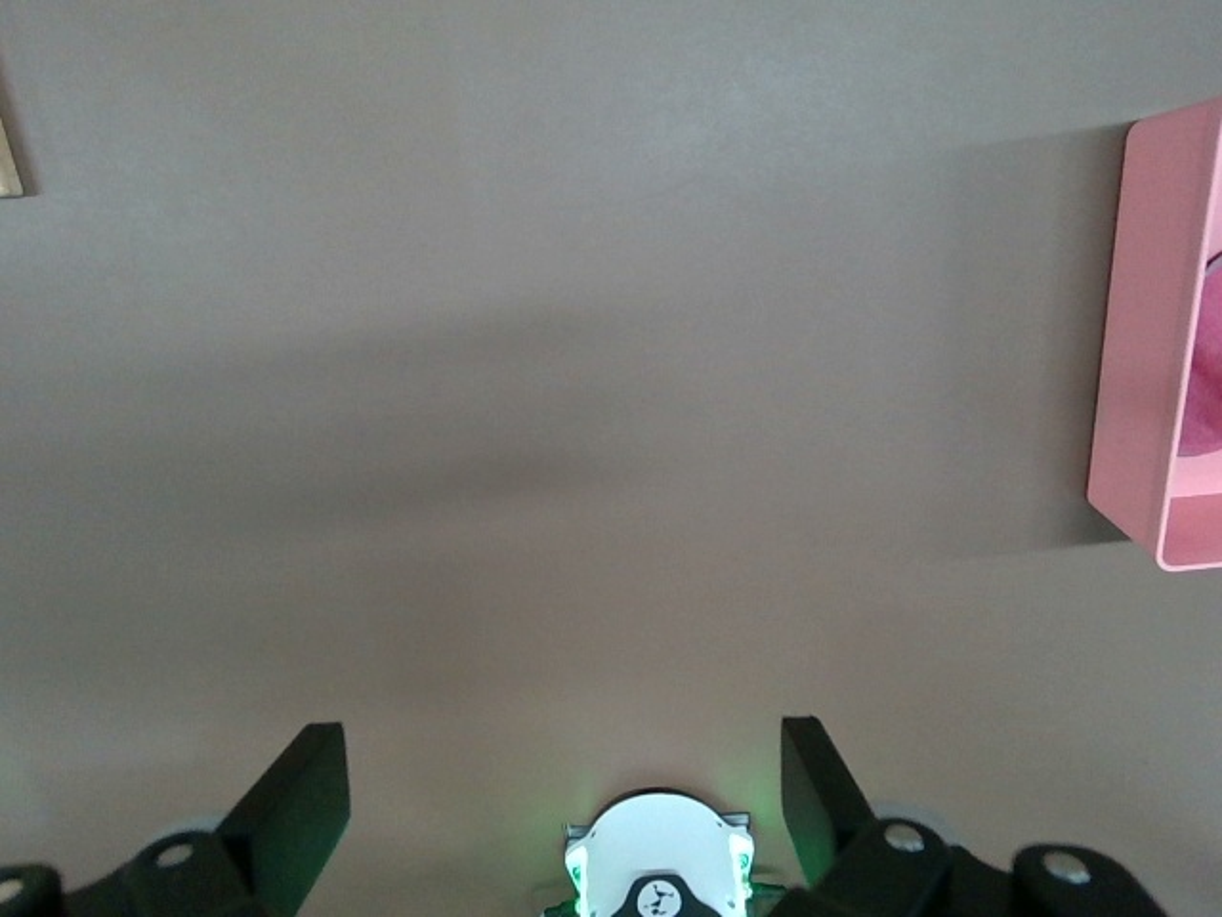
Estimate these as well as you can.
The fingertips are 44 cm off the tabletop.
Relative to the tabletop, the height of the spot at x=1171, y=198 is 6 cm.
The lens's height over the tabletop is 58 cm.
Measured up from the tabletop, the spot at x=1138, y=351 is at 5 cm.
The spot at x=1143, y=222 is 3 cm above the tabletop.
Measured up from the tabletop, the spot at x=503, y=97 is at 0 cm.
